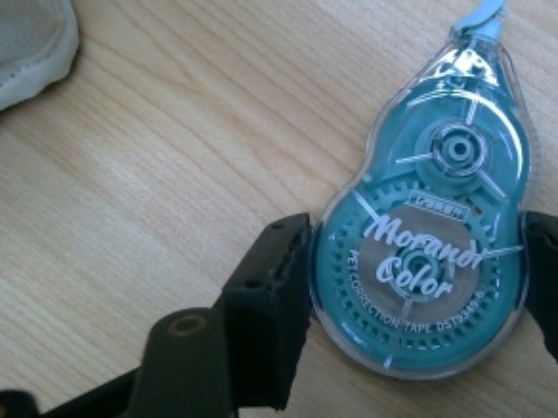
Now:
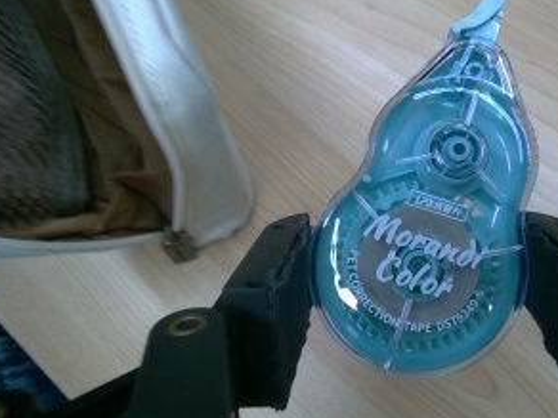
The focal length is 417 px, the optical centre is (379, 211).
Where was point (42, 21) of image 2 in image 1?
out of view
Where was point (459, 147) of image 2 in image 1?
moved
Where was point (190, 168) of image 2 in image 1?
out of view
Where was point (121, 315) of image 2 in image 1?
out of view
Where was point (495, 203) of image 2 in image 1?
moved
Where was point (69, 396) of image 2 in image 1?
out of view
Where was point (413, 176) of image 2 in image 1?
moved
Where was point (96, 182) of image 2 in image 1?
out of view
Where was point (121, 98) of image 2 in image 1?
out of view
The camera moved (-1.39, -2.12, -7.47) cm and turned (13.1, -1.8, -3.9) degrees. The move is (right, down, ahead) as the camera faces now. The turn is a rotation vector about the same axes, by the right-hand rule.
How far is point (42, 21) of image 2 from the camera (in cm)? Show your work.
Same point in image 1: out of view, so can't triangulate
Depth by eye ~ 19.3 cm
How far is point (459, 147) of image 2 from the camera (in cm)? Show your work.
Same point in image 1: it moved, so can't triangulate
Depth by eye ~ 8.9 cm
